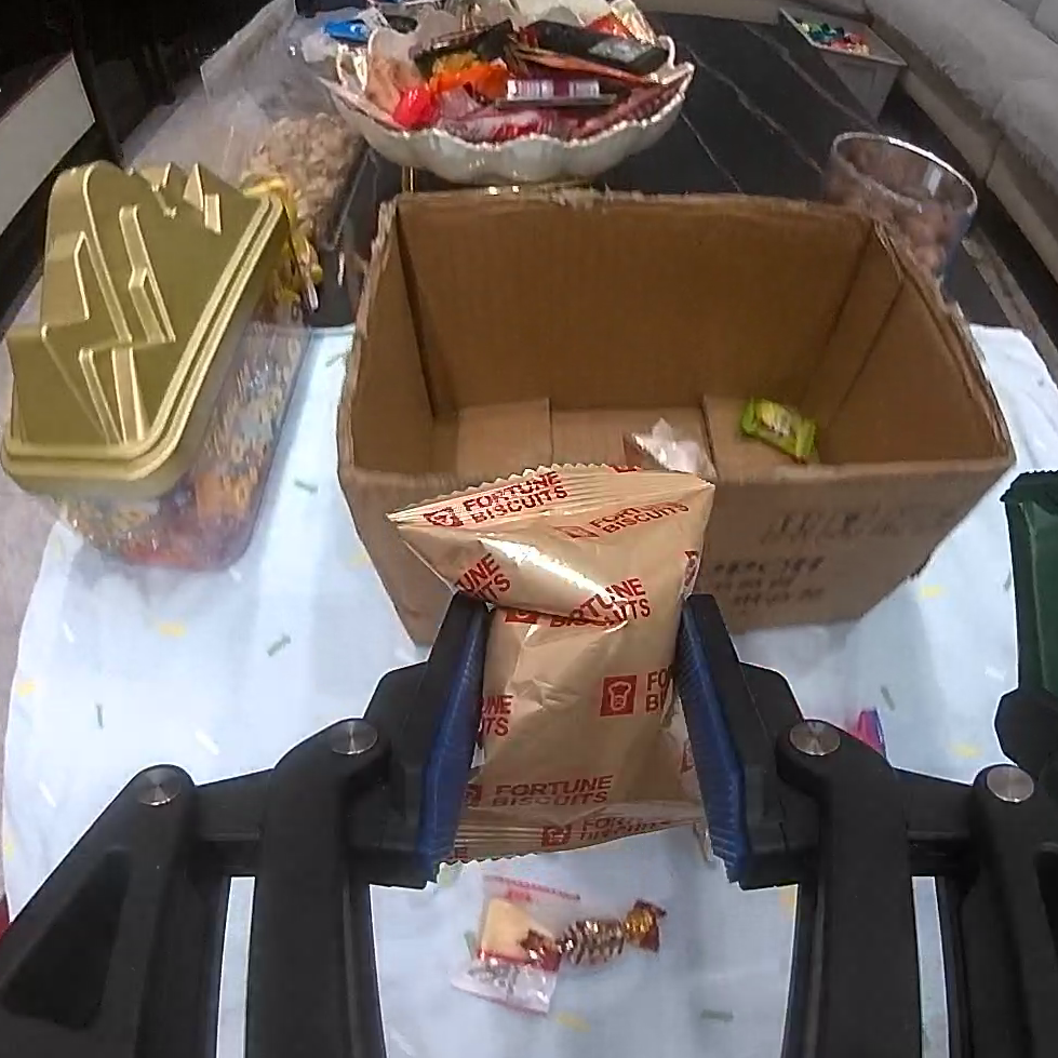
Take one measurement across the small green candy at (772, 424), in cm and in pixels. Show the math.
Real size: about 5.0 cm
Edge pixels: (742, 409), (818, 447)
Apparent size = sqrt((818 - 742)^2 + (447 - 409)^2) = 85 px
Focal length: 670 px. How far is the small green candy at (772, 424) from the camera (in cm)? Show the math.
Depth = focal length * real size / apparent size = 670 * 5.0 / 85 = 39.4 cm
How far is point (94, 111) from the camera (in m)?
1.140
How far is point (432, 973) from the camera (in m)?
0.218
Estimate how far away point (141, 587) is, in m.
0.311
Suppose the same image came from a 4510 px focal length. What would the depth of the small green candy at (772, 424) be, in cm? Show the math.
Depth = focal length * real size / apparent size = 4510 * 5.0 / 85 = 265.3 cm
